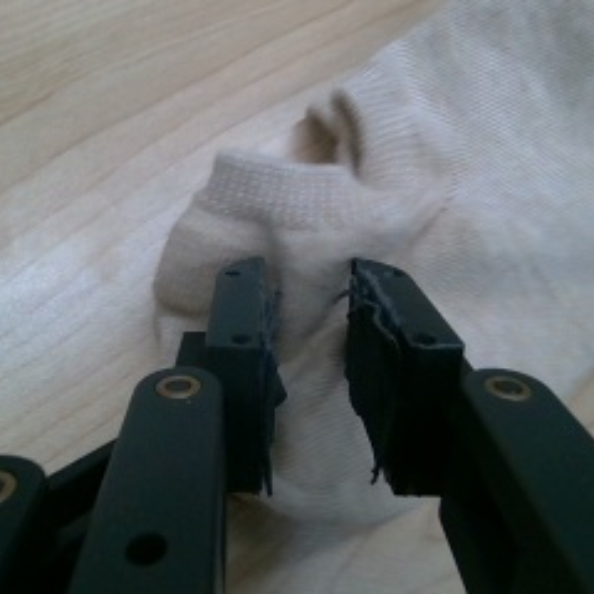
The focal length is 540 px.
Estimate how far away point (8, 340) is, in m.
0.111
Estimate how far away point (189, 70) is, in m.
0.134
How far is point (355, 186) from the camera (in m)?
0.098
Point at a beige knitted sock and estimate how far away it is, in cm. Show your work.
Pixel: (550, 174)
Edges: (364, 71), (576, 381)
Size in the image = √((576 - 364)² + (381 - 71)²) = 376 px
Actual size ≈ 7.5 cm
Depth = focal length × actual size / size in the image = 540 × 7.5 / 376 = 10.8 cm
